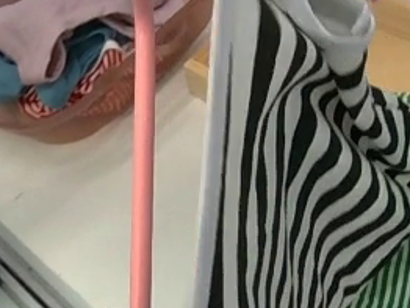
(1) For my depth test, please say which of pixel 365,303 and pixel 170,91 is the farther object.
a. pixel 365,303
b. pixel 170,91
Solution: b.
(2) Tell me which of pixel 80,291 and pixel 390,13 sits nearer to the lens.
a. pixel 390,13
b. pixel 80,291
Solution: b.
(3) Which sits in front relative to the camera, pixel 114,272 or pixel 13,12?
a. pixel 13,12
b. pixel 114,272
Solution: b.
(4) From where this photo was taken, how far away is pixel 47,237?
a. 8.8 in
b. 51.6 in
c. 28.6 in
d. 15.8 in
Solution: c.
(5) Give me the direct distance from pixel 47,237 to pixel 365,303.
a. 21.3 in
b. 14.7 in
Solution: b.
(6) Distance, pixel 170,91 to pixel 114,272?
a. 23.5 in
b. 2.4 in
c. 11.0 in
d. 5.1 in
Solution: c.
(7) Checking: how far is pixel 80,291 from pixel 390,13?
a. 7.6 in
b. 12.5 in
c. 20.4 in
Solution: c.
